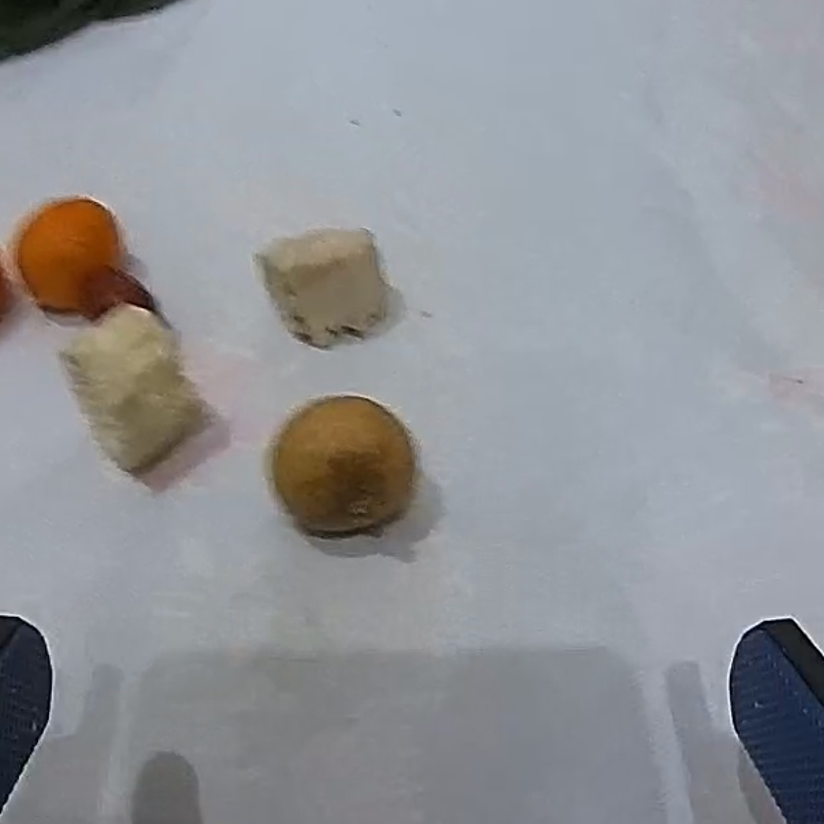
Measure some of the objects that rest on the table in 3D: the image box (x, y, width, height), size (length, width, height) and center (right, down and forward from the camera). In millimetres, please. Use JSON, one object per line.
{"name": "brown round fruit", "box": [269, 396, 148, 139], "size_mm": [28, 18, 24], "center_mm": [-13, 13, 162]}
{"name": "white tofu cube", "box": [61, 306, 145, 167], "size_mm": [24, 21, 28], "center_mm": [-59, -3, 176]}

